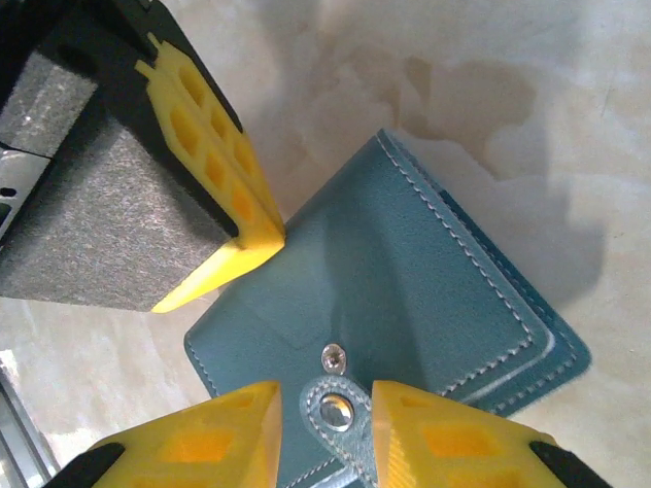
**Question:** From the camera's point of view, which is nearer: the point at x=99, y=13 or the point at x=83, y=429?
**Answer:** the point at x=99, y=13

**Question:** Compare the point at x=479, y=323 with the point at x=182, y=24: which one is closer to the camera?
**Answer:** the point at x=479, y=323

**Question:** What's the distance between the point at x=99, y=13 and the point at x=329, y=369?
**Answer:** 3.9 inches

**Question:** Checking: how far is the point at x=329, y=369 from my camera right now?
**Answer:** 4.6 inches

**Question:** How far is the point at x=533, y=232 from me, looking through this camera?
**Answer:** 4.2 inches

